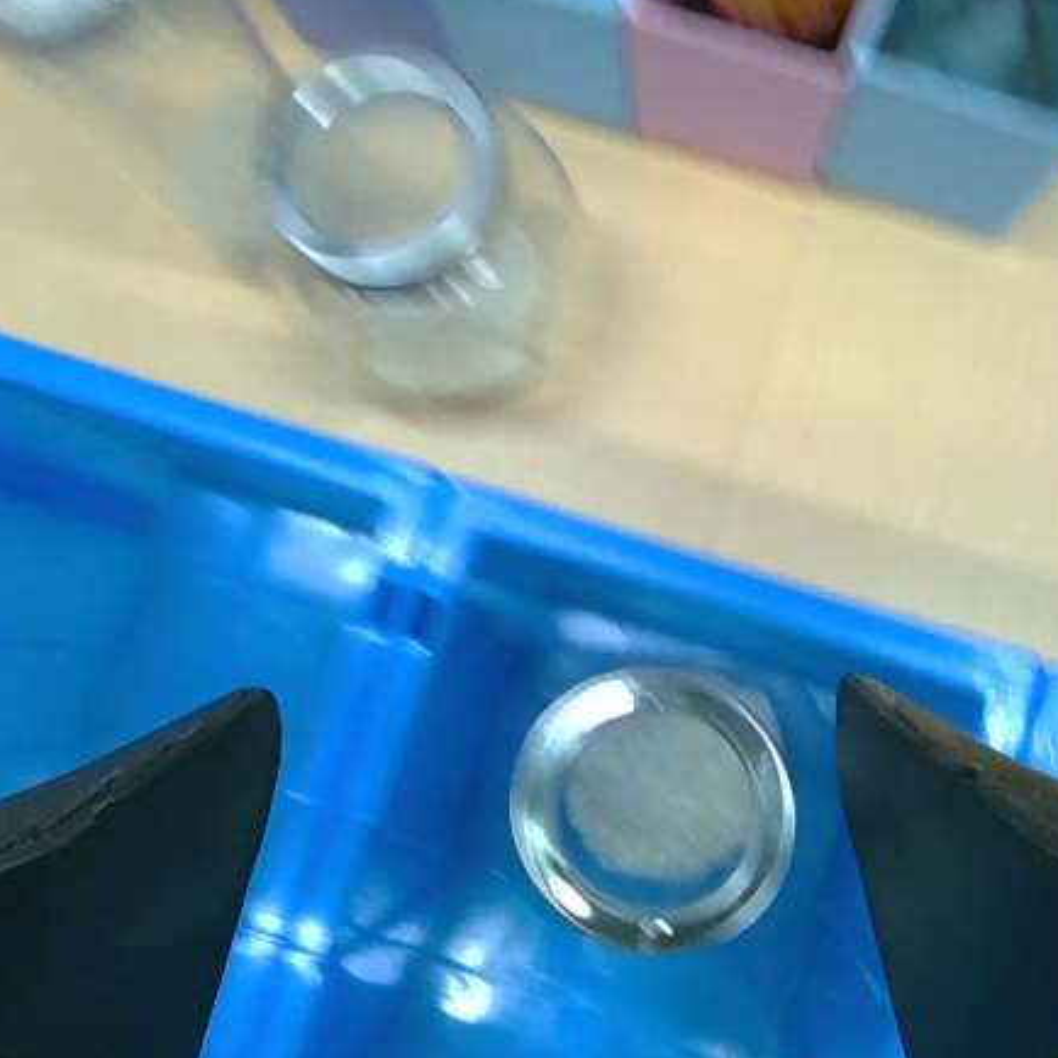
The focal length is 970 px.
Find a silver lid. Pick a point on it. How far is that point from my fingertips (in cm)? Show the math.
Where the fingertips would meet: pixel (553, 707), depth: about 14.9 cm
Silver lid: pixel (347, 86), depth: about 26.7 cm
Forward = object depth - fingertip depth = 26.7 - 14.9 = 11.8 cm
Right of the fingertips: about -6.2 cm
Down from the fingertips: about -15.8 cm
Distance = sqrt(forward^2 + right^2 + down^2) = sqrt(11.8^2 + (-6.2)^2 + (-15.8)^2) = 20.7 cm
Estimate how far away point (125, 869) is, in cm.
10.4
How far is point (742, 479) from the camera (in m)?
0.347
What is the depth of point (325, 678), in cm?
35.0
